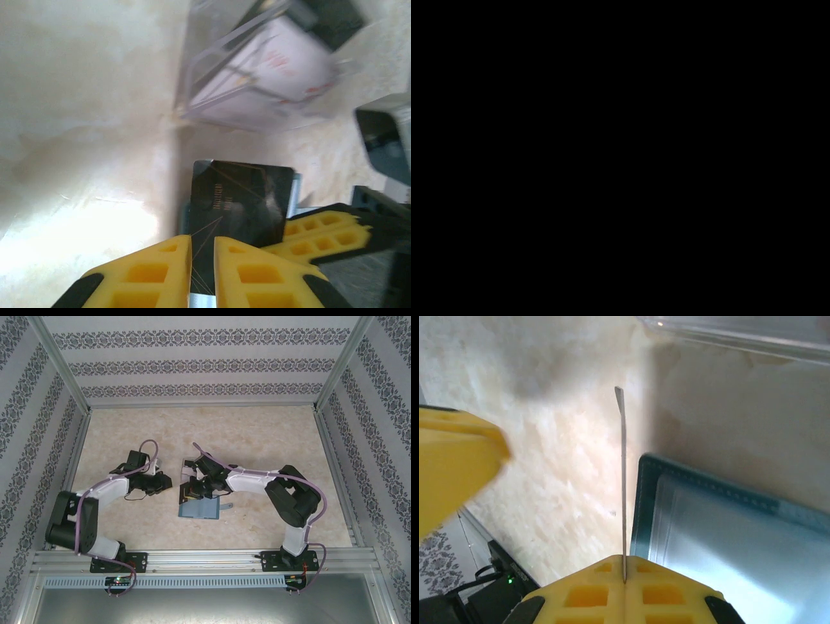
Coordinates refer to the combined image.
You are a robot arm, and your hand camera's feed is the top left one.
Along the line the hand is pointing, how far ahead of the fingertips does the black credit card at (x=241, y=202) lie? Round it. Spell it out.

Four centimetres.

Which way is the black credit card at (x=241, y=202) from the fingertips, left or right, and how far? Round it. Spell it out.

Right by two centimetres.

